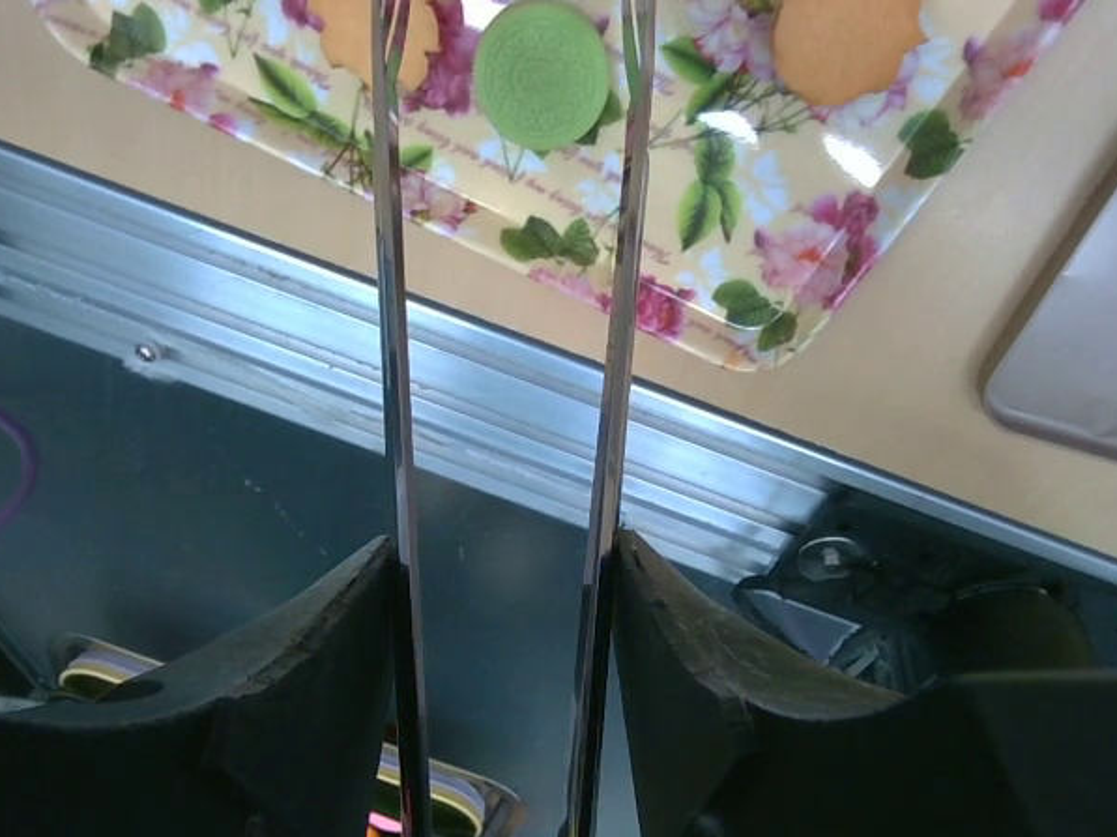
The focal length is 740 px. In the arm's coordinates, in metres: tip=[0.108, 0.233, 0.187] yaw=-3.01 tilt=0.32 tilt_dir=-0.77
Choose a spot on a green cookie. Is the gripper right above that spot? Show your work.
Green cookie: pixel (543, 75)
Going straight down, the gripper lands at: (604, 262)
Offset right in the picture ~ -0.021 m
Offset up in the picture ~ 0.065 m
Picture right, in the arm's axes = (cos(yaw), sin(yaw)) = (cos(-3.01), sin(-3.01)) = (-0.991, -0.131)
Picture up, in the arm's axes = (-sin(yaw), cos(yaw)) = (0.131, -0.991)
Move = offset right * picture right + offset up * picture up = -0.021 * (-0.991, -0.131) + 0.065 * (0.131, -0.991) = (0.029, -0.062) m
Target = tip + move = (0.108, 0.233) + (0.029, -0.062) = (0.137, 0.171) m
Length of the move = sqrt(0.029**2 + (-0.062)**2) = 0.068 m
Lined up (within 0.02 m)? 0.068 >= 0.02, so no
